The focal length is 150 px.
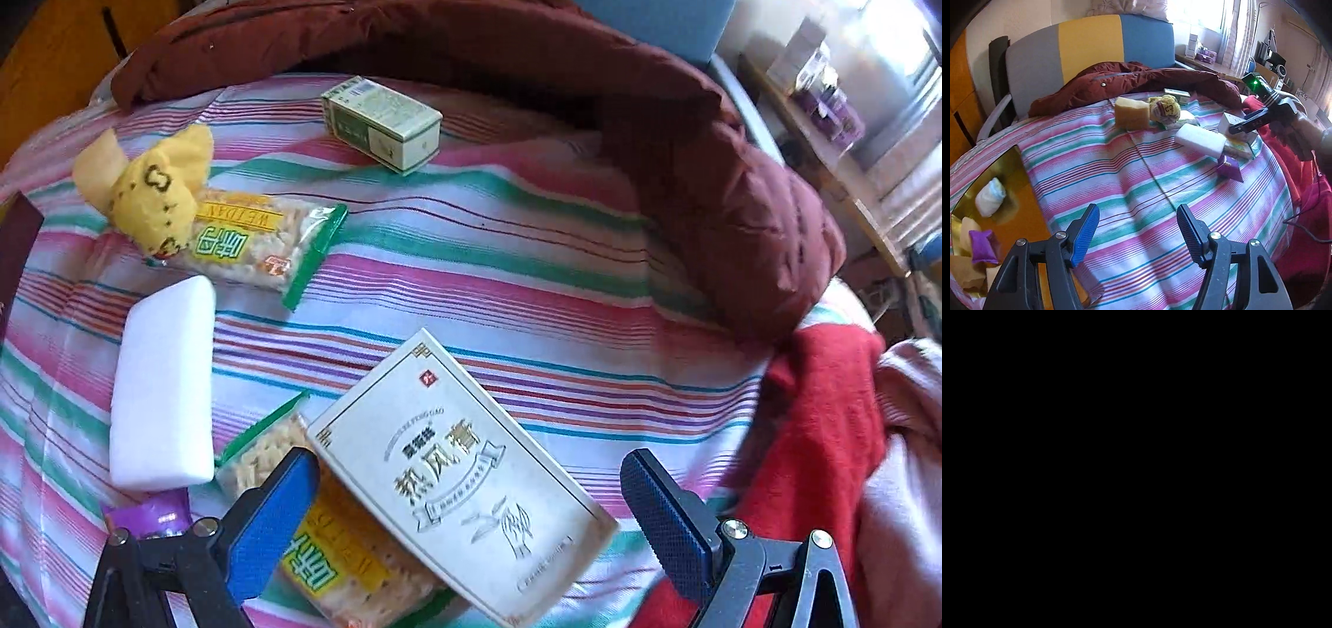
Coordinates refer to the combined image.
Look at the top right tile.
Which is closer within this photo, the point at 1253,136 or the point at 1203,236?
the point at 1203,236

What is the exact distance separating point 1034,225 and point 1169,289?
0.209 meters

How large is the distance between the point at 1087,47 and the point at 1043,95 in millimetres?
396

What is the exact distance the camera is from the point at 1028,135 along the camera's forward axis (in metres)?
0.292

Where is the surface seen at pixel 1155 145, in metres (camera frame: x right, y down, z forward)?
(0.033, -0.039, 0.277)

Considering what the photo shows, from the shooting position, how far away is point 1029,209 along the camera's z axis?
184 mm

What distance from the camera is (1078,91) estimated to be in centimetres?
31.1

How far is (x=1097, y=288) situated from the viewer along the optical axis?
128 millimetres

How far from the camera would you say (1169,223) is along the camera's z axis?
0.608ft

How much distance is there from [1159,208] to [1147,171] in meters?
0.066

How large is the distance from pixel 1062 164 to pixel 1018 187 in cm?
10.4

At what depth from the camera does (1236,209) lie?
0.199 meters

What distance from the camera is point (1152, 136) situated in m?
0.294

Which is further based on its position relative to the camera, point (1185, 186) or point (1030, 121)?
point (1030, 121)

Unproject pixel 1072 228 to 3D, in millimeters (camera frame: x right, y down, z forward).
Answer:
(-42, 40, 83)

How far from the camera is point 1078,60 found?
2.102 ft

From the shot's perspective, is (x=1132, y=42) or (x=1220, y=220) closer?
(x=1220, y=220)

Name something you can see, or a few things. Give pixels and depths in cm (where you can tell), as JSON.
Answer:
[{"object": "gold tray", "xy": [1021, 195], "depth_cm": 19.7}, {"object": "striped cloth", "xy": [1117, 171], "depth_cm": 24.8}, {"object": "purple beanbag", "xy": [982, 245]}]
